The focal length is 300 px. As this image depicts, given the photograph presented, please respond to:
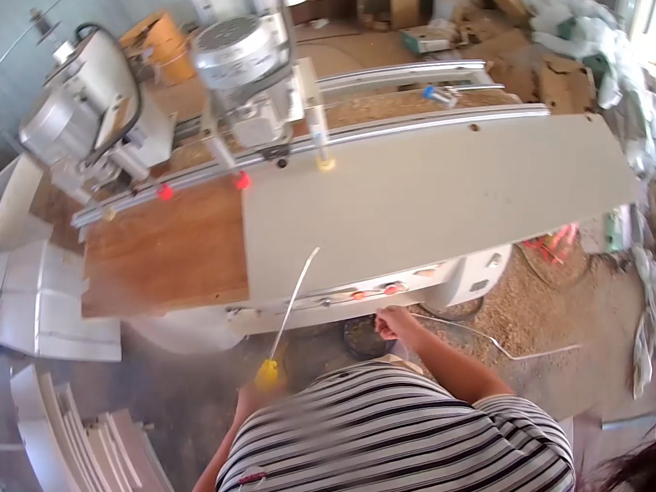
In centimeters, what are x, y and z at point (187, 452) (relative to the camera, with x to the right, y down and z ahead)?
(-72.8, 110.3, 117.0)

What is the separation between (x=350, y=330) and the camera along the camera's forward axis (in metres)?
1.328

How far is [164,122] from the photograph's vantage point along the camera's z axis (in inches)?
31.20

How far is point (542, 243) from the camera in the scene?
1.308 metres

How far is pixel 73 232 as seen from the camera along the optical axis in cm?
82.8

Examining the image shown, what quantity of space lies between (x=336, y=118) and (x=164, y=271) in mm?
656

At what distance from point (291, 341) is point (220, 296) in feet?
2.259

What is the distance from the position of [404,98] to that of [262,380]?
0.799 meters

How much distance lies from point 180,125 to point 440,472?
43.27 inches

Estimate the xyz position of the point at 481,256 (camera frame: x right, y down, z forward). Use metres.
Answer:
(0.418, 0.032, 0.737)

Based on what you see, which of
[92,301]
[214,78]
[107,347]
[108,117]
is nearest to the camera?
[214,78]

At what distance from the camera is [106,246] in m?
0.794

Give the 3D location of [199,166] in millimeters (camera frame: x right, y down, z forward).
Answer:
(-331, -201, 698)

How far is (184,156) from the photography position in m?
0.838

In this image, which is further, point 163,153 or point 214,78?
point 163,153

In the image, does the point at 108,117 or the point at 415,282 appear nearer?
the point at 108,117

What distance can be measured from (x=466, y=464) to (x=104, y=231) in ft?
3.658

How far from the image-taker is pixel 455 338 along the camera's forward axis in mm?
1277

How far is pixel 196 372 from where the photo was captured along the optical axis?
1367 mm

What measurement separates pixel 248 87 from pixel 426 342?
543 mm

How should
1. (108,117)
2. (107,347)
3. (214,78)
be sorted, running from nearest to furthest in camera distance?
(214,78), (108,117), (107,347)

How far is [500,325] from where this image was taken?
125.8cm

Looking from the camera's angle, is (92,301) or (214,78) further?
(92,301)
